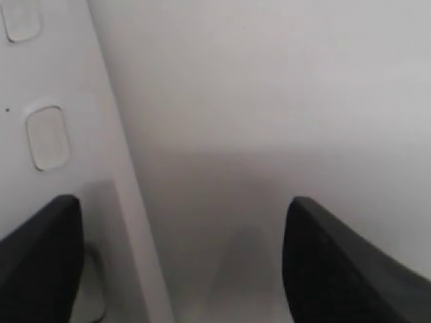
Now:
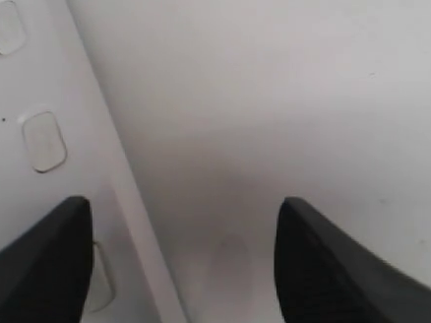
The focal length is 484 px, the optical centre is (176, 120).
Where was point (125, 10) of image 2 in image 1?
[184, 111]
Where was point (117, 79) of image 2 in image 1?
[169, 193]
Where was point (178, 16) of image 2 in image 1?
[247, 127]
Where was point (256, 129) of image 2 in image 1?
hidden
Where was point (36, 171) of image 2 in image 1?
moved
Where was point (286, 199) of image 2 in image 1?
on the gripper
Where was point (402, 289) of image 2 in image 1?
on the gripper
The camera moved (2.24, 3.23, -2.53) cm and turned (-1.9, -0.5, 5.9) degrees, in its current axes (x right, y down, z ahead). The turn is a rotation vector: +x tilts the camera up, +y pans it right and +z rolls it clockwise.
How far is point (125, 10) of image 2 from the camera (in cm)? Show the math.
Match in image 1: (184, 111)
Lens distortion: small
Without the rotation = (184, 111) rotated by (1.9, 0.5, -5.9) degrees = (186, 94)
Parallax in y = 94 − 10 = 84 px
Pixels from centre = 94 − 120 = -26 px
Depth = (focal length × move down − pixels from centre × move ahead) ÷ parallax = (484 × 3.23 − (-26) × (-2.53)) ÷ 84 = (1563.32 − 65.78) ÷ 84 = 1497.54 ÷ 84 = 17.8 cm
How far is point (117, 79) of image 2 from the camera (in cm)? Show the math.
Match in image 1: (169, 193)
Lens distortion: small
Without the rotation = (169, 193) rotated by (1.9, 0.5, -5.9) degrees = (180, 177)
Parallax in y = 177 − 79 = 98 px
Pixels from centre = 177 − 120 = 57 px
Depth = (focal length × move down − pixels from centre × move ahead) ÷ parallax = (484 × 3.23 − 57 × (-2.53)) ÷ 98 = (1563.32 − (-144.21)) ÷ 98 = 1707.53 ÷ 98 = 17.4 cm
